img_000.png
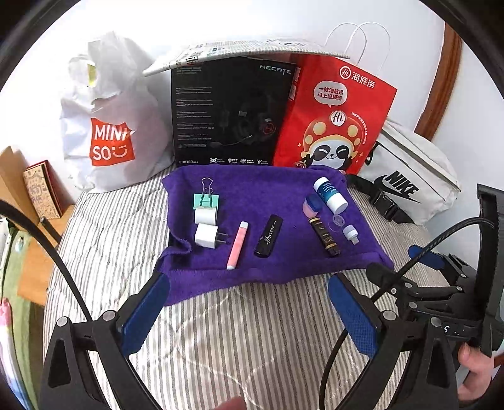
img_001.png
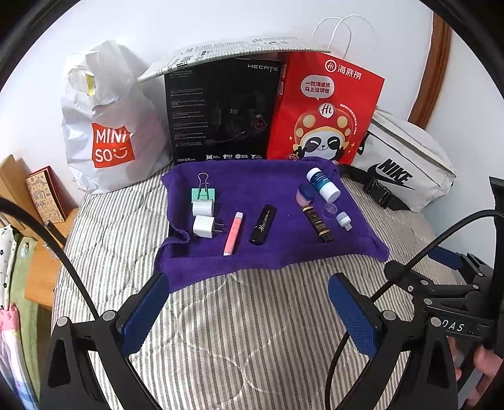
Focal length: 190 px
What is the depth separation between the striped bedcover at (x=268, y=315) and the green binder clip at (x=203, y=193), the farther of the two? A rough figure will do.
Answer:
96 mm.
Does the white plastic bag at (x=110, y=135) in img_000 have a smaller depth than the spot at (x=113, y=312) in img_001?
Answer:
Nope.
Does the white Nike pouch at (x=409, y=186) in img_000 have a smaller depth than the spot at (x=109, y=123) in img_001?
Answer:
Nope.
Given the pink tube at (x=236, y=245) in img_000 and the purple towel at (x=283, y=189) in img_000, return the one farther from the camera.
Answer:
The purple towel.
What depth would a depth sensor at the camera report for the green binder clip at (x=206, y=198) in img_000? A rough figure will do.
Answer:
312 mm.
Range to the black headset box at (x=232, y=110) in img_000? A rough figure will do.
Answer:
306 mm.
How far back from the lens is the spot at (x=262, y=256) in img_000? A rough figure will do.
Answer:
276 mm.
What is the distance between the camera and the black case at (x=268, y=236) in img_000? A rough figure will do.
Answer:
289 mm.
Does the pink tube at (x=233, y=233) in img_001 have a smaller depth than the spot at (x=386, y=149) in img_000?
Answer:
Yep.
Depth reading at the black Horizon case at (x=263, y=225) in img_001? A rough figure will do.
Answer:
306 mm.
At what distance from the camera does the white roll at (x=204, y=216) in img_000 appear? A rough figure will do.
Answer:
280 mm.
